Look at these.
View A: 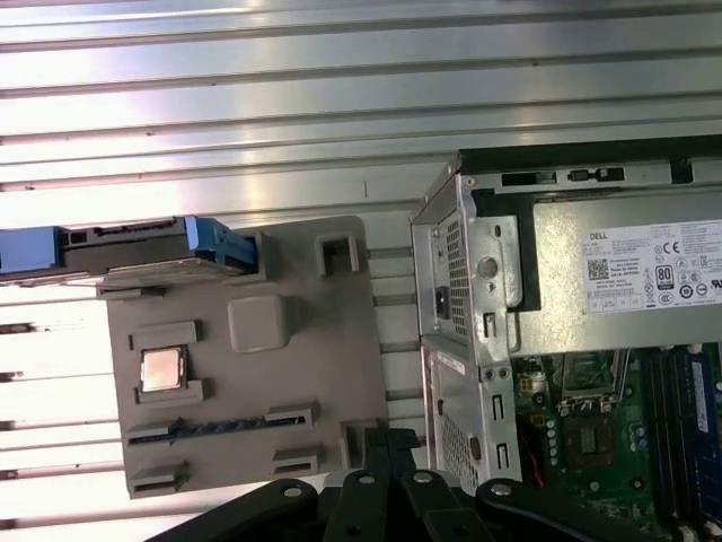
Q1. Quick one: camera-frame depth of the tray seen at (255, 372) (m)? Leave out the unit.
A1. 0.366

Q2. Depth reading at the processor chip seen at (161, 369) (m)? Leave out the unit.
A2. 0.355

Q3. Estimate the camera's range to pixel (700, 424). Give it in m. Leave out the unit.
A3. 0.344

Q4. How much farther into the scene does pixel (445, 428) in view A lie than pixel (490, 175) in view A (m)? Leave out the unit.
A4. 0.079

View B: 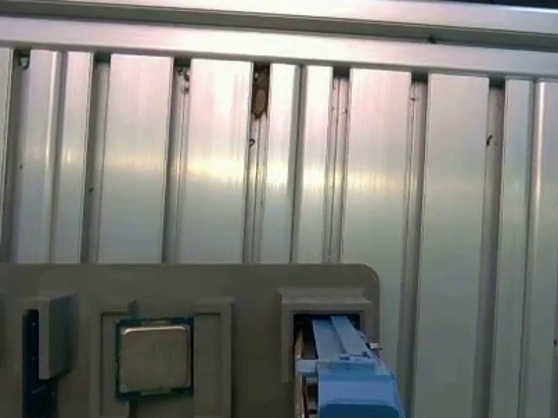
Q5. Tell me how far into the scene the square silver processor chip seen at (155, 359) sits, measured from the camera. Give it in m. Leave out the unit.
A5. 0.254

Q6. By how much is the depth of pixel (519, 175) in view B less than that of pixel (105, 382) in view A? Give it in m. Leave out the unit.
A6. 0.096

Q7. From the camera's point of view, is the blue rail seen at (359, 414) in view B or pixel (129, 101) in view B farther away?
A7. pixel (129, 101) in view B

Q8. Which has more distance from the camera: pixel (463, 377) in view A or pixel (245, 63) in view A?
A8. pixel (245, 63) in view A

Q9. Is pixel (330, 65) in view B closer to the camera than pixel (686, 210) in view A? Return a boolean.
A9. false

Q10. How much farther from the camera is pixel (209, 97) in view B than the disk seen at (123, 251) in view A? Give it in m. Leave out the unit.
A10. 0.060

